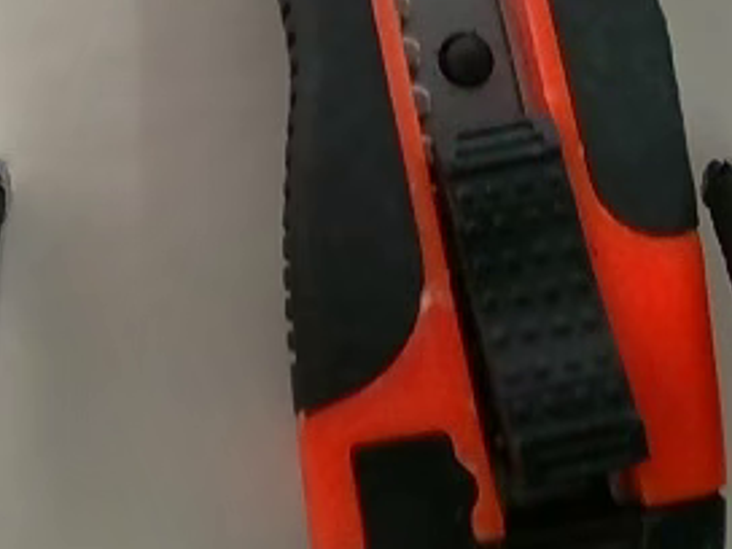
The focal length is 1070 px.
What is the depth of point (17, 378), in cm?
9.9
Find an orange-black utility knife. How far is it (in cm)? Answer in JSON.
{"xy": [504, 375], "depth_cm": 8.4}
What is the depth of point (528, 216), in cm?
8.6
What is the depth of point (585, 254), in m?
0.09
